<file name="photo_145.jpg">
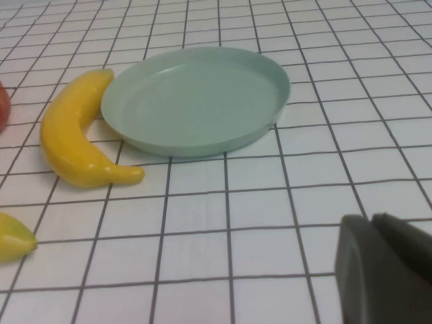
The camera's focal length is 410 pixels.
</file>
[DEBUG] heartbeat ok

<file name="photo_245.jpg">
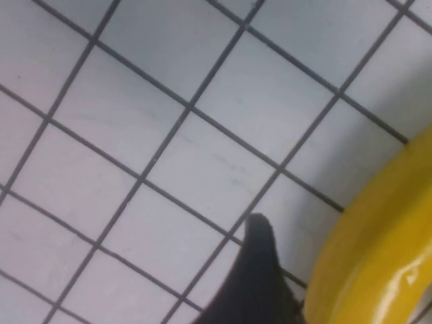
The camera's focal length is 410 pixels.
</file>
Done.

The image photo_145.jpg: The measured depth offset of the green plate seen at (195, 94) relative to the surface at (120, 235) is fourteen centimetres.
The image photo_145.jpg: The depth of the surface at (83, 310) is twenty-six centimetres.
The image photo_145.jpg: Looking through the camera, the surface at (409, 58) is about forty-eight centimetres away.
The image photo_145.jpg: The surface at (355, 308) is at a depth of ten centimetres.
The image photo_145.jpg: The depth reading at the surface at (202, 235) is thirty centimetres.
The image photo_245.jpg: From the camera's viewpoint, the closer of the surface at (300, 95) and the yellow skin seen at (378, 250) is the yellow skin seen at (378, 250).
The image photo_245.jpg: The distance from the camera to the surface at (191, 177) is twenty centimetres.
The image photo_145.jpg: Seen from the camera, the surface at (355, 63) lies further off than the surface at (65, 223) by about sixteen centimetres.
